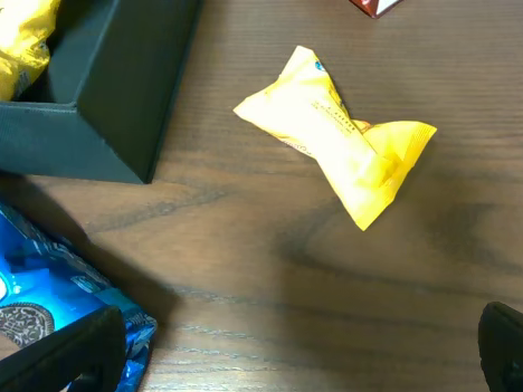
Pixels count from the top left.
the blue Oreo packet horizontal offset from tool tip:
left: 5 inches
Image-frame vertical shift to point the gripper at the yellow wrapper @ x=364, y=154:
up
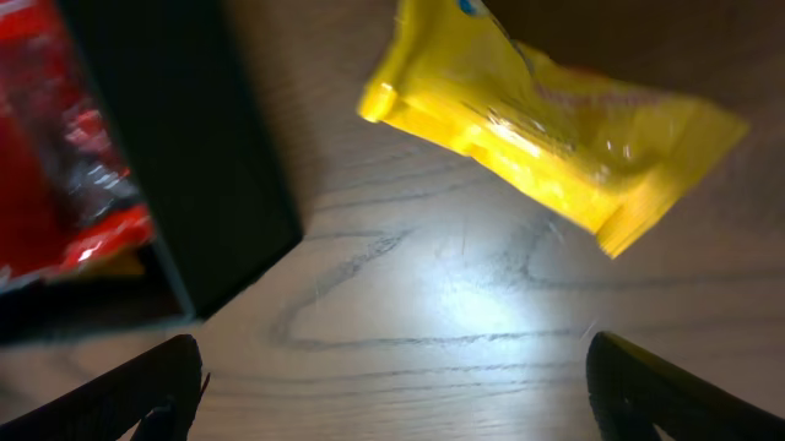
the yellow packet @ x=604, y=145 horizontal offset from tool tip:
right: 3 inches
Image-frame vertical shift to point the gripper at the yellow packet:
up
